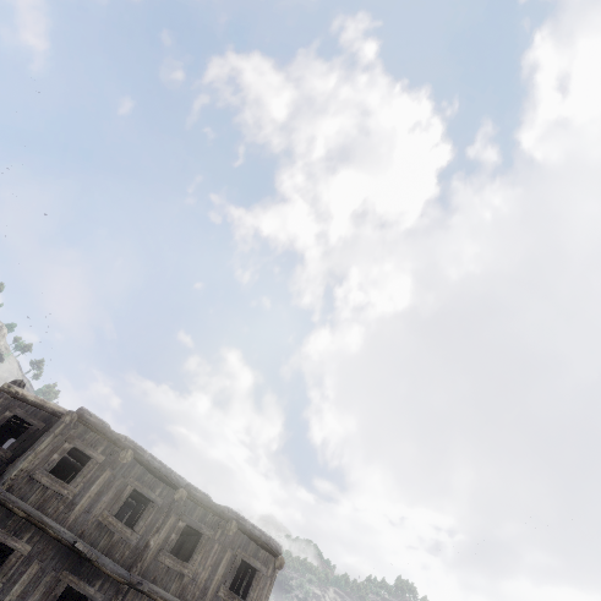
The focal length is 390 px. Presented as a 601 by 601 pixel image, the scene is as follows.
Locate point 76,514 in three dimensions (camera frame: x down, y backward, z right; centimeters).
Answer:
(634, -1165, -661)

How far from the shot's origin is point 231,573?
1319 cm

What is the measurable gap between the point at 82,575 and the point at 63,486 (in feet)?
8.13

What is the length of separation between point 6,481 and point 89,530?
271 cm

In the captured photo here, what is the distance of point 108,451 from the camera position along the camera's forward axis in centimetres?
1284

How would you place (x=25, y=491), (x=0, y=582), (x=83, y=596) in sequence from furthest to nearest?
(x=83, y=596)
(x=25, y=491)
(x=0, y=582)

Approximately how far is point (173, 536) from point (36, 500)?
4200 millimetres

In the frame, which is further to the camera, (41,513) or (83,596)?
(83,596)

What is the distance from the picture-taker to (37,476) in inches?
451

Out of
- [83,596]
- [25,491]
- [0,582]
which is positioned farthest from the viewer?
[83,596]

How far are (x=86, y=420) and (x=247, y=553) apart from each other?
7.19 meters

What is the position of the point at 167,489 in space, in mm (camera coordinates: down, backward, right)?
(6399, -13335, -4514)

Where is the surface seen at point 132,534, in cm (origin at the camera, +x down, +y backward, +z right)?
(721, -1214, -516)

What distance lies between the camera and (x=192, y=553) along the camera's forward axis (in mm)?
12820

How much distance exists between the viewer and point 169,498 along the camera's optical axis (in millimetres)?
13235

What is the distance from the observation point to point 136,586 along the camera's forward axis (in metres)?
11.6

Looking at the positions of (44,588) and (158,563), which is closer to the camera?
(44,588)

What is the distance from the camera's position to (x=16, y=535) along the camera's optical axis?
422 inches

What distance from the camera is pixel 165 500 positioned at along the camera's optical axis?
13.2m

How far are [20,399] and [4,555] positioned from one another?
266 inches

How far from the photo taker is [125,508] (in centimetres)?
1818

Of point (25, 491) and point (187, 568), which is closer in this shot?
point (25, 491)

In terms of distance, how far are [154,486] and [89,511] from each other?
1.96m
